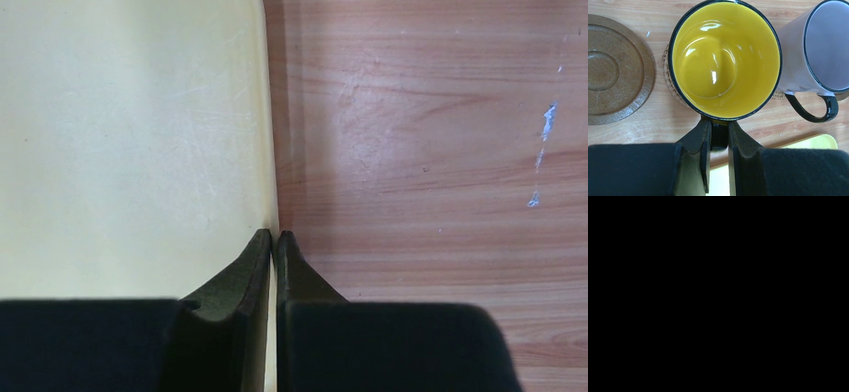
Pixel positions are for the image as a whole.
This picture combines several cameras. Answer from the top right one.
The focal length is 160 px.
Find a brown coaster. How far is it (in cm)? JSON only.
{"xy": [612, 69], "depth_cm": 16.6}
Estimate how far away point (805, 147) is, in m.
0.267
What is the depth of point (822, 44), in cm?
19.6
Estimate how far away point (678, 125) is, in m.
0.197
